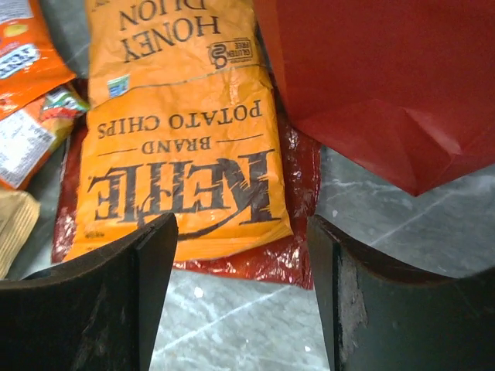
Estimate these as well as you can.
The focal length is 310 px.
With the gripper as reference, the red paper bag located at column 387, row 81 sits to the right.
With the gripper as reference, the red chip packet located at column 281, row 262 sits to the right.
With the gripper as reference, the orange chip bag located at column 188, row 148 sits to the left.
The orange chip bag located at column 188, row 148 has a depth from the camera of 23 centimeters.
The red chip packet located at column 281, row 262 appears at a camera distance of 23 centimeters.
